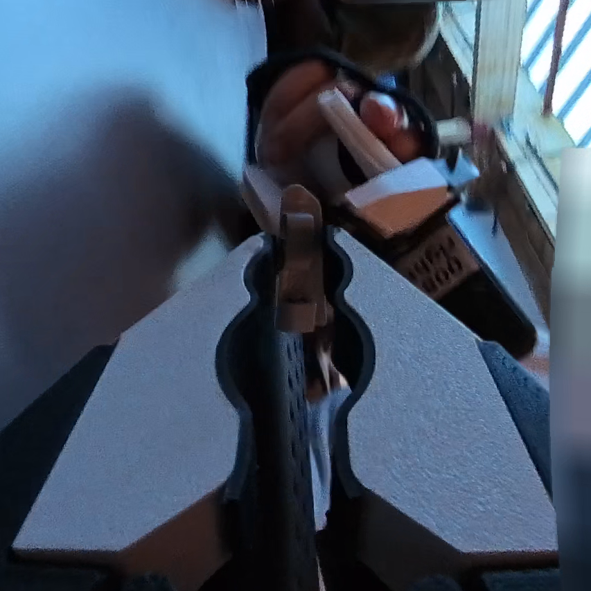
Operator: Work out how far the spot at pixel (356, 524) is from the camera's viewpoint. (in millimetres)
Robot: Around 72 millimetres.
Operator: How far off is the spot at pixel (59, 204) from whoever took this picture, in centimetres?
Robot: Around 13.0 centimetres.
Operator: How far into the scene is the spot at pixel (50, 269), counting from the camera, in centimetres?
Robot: Around 12.3 centimetres.
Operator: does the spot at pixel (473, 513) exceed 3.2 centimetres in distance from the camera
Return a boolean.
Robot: True
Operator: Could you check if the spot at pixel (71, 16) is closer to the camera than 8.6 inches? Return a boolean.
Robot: True
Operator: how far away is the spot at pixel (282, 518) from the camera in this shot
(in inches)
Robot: Around 9.9 inches.
